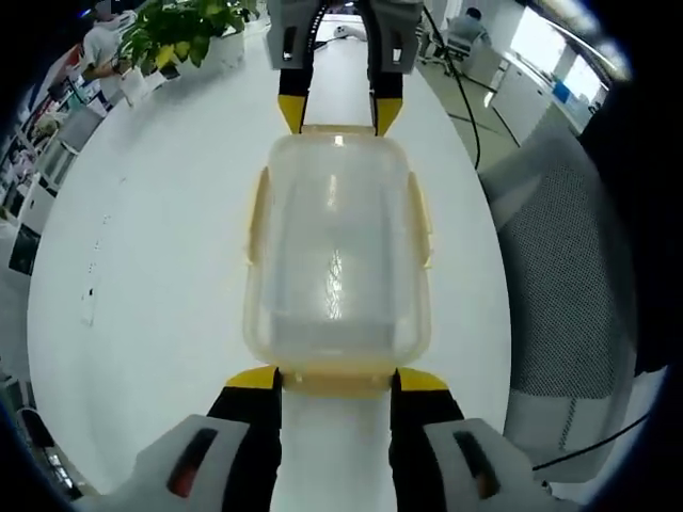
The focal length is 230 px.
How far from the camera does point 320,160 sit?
0.585 feet

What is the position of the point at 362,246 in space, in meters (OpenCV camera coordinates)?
(0.019, -0.014, 0.178)

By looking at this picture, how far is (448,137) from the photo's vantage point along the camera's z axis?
0.988 feet

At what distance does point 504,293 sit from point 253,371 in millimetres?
273

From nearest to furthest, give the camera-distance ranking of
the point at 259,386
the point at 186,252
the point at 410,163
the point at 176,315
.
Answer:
1. the point at 259,386
2. the point at 176,315
3. the point at 186,252
4. the point at 410,163

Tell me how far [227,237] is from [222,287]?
0.182 ft

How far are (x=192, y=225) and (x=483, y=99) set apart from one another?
3.45 m

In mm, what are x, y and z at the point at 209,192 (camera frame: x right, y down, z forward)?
(-162, -91, 242)

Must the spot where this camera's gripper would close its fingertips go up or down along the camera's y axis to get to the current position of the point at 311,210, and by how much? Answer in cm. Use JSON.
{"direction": "up", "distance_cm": 9.4}

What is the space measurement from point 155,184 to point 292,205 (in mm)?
267

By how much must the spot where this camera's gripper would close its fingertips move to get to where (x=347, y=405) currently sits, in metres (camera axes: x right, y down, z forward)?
(0.011, 0.078, 0.053)

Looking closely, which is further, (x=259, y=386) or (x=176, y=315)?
(x=176, y=315)

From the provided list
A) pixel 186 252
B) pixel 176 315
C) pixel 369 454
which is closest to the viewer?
pixel 369 454

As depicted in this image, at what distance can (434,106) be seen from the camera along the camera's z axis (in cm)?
33.3

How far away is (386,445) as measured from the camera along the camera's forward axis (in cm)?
16.4

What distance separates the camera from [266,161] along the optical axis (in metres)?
0.26

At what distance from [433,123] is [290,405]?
17.67 inches

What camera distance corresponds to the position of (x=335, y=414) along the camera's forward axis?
17.4 cm

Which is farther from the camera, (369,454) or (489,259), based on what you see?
(489,259)

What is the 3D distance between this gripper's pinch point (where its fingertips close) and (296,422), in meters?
0.11

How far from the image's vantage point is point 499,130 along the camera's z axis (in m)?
1.69

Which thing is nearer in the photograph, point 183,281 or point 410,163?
point 183,281

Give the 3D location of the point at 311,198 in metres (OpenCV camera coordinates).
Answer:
(-0.022, -0.053, 0.178)

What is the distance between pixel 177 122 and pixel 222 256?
0.35 meters

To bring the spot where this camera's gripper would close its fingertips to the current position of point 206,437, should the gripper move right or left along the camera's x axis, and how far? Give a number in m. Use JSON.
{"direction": "left", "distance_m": 0.038}

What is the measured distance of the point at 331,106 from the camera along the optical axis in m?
0.30

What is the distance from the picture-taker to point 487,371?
190 millimetres
